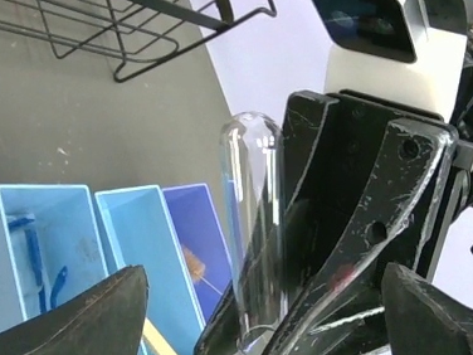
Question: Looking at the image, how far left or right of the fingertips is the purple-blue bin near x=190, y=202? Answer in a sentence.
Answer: The side offset from the fingertips to the purple-blue bin near x=190, y=202 works out to 75 millimetres to the left.

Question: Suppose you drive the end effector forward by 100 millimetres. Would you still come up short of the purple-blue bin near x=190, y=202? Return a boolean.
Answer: True

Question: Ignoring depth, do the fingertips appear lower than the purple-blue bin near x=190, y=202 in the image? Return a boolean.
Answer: True.

